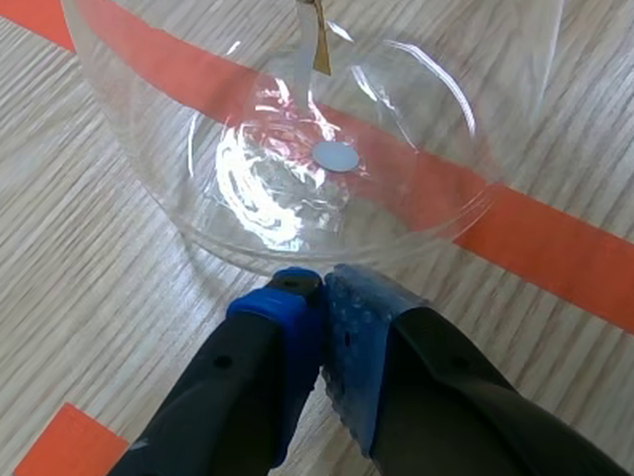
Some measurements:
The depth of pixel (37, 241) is 6.6 inches.
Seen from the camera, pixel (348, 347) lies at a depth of 4.4 inches.
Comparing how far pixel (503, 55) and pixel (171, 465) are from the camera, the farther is pixel (503, 55).
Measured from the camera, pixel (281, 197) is 6.3 inches away.
